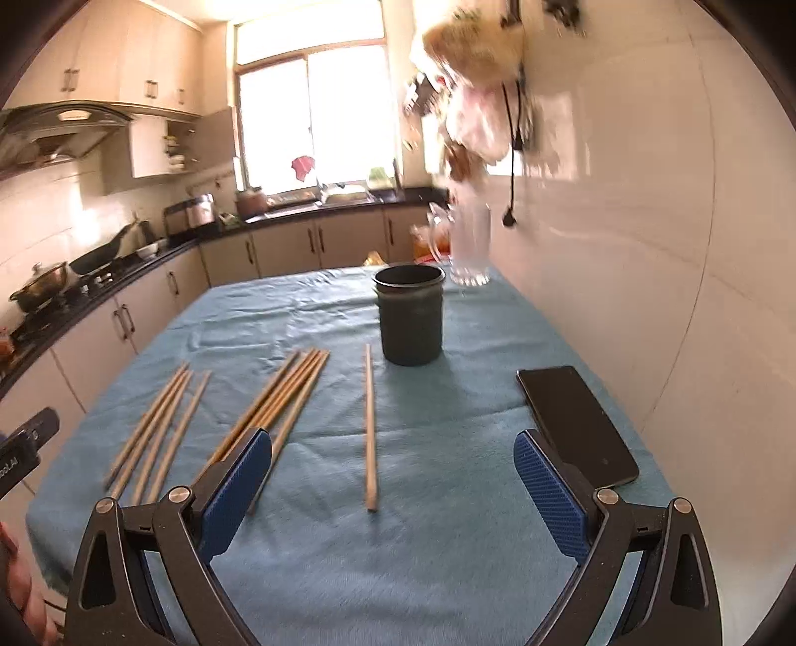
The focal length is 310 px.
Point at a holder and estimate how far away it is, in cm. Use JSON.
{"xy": [411, 316], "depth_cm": 32.1}
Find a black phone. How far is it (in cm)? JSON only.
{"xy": [575, 423], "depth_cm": 23.9}
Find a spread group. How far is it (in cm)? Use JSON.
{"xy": [159, 428], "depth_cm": 26.7}
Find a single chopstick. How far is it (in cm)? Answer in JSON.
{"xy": [369, 423], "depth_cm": 27.6}
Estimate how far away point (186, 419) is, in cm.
28.1
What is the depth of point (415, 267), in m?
0.365
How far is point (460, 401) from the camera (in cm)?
29.6
